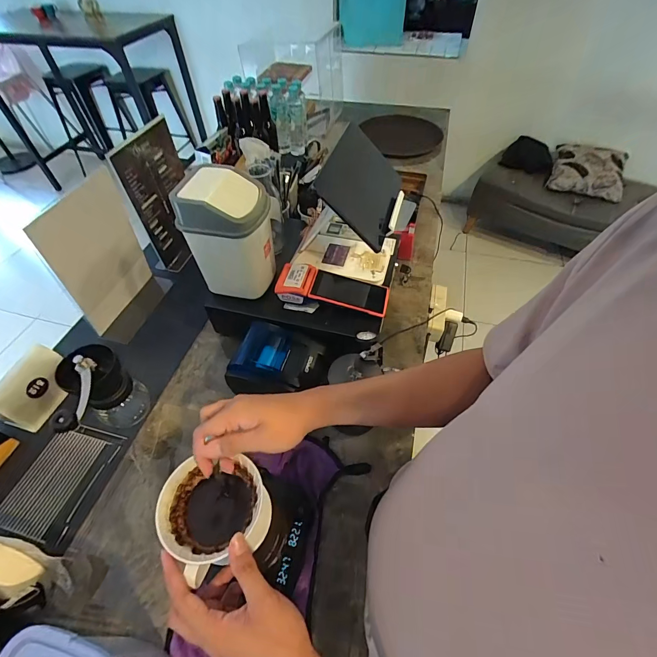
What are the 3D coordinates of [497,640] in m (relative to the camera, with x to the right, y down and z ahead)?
(0.096, 0.177, 0.197)

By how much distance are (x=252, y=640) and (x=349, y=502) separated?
0.275m

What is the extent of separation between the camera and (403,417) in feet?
1.433

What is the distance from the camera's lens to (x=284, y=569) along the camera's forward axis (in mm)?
493

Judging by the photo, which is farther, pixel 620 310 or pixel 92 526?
pixel 92 526

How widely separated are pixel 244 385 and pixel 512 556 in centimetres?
50.3

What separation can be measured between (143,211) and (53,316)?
1586 mm

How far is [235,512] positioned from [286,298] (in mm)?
387

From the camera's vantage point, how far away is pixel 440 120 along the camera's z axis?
1.519 m

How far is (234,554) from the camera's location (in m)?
0.345

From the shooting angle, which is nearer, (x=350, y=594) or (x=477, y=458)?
(x=477, y=458)

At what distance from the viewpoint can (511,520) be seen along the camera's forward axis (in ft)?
0.726

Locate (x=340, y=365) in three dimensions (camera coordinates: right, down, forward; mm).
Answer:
(20, 62, 583)

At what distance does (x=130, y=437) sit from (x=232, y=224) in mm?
433

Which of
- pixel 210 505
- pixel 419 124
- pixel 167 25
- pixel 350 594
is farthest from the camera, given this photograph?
pixel 167 25

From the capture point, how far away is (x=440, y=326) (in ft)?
2.640

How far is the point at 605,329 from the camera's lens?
20.6 centimetres

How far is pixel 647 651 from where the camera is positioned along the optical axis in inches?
5.58

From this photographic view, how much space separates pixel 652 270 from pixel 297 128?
4.131 feet

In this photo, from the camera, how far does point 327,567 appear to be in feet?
1.680

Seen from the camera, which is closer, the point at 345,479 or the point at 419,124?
the point at 345,479

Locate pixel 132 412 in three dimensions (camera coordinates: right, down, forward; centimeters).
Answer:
(-37.2, 16.0, 66.1)

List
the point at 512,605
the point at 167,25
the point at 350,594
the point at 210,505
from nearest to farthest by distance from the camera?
the point at 512,605
the point at 210,505
the point at 350,594
the point at 167,25
